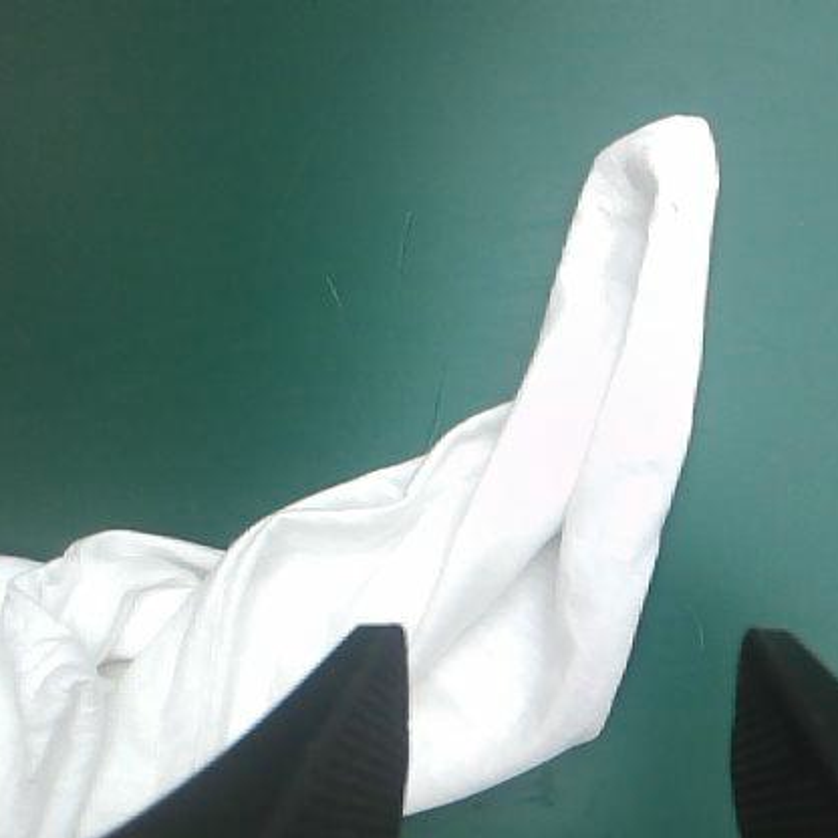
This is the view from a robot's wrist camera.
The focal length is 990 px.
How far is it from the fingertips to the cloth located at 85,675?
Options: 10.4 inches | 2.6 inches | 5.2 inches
10.4 inches
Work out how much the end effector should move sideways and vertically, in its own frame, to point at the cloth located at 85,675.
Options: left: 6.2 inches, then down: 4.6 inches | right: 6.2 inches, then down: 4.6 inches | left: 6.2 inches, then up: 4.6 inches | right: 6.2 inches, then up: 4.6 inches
left: 6.2 inches, then down: 4.6 inches
